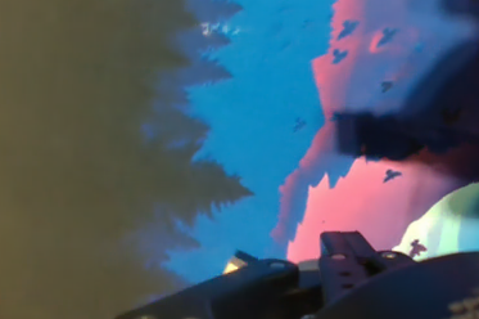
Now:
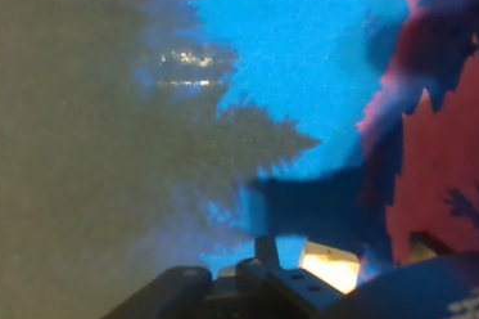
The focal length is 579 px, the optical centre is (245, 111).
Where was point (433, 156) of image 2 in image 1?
[323, 216]
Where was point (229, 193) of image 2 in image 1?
[189, 214]
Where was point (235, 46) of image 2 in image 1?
[209, 122]
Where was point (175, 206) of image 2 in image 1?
[153, 215]
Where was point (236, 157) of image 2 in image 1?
[198, 192]
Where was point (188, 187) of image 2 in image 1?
[164, 205]
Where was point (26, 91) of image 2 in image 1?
[71, 125]
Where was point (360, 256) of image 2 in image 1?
hidden
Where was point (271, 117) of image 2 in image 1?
[225, 172]
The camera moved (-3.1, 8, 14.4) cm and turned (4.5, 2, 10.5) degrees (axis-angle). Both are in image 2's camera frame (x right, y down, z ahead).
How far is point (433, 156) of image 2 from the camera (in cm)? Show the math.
Same point in image 1: (323, 216)
Lens distortion: small
With the camera's turn undone = (323, 216) rotated by (-4.5, -2, -10.5) degrees = (326, 248)
Disparity in x = 326 - 433 = -107 px
Pixels from centre = 326 - 245 = 81 px
Depth = (focal length * move right - pixels from centre * move ahead) / disparity = (579 * (-3.1) - 81 * 14.4) / (-107) = (-1794.9 - 1166.4) / (-107) = -2961.3 / (-107) = 27.7 cm
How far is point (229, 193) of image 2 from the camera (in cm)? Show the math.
Same point in image 1: (189, 214)
Lens distortion: small
With the camera's turn undone = (189, 214) rotated by (-4.5, -2, -10.5) degrees = (192, 272)
Disparity in y = 272 - 193 = 79 px
Pixels from centre = 272 - 111 = 161 px
Depth = (focal length * move down - pixels from centre * move ahead) / disparity = (579 * 8 - 161 * 14.4) / 79 = (4632 - 2318.4) / 79 = 2313.6 / 79 = 29.3 cm
